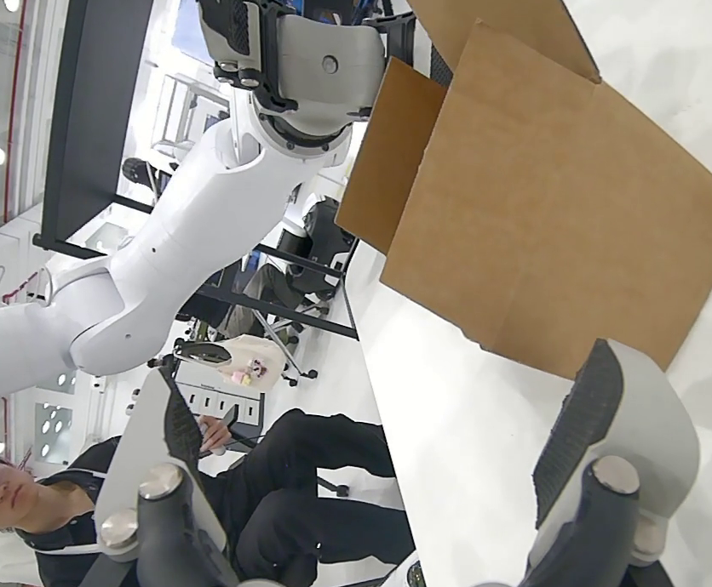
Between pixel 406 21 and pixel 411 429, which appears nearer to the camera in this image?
pixel 406 21

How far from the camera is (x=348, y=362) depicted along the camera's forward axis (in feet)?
6.251

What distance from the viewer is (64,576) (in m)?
0.797

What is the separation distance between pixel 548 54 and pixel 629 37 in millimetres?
151

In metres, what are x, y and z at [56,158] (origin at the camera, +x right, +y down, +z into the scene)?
(-0.508, -0.223, 0.744)

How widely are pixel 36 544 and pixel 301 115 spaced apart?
1.011 meters

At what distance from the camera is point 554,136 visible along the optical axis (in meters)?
0.120

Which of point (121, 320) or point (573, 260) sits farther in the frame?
point (121, 320)

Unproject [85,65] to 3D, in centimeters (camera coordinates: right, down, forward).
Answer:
(-44.4, -36.8, 71.9)

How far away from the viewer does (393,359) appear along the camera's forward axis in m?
0.354

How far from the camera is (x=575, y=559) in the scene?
0.058m

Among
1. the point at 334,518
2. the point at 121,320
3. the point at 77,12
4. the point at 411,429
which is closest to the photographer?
the point at 411,429

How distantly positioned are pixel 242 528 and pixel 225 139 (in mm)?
898

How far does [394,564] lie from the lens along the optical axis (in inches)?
33.73

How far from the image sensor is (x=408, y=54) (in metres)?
0.219

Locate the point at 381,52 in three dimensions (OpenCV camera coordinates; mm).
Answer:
(12, -124, 223)

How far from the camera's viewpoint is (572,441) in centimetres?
8.2

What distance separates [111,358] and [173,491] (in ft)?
1.382

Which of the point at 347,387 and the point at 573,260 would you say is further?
the point at 347,387

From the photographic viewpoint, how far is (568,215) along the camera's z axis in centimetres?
12.5

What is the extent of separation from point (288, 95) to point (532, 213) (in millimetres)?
147

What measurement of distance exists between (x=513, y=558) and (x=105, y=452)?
1.050 metres

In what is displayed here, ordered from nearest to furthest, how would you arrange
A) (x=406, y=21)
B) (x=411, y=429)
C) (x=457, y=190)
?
(x=457, y=190) → (x=406, y=21) → (x=411, y=429)
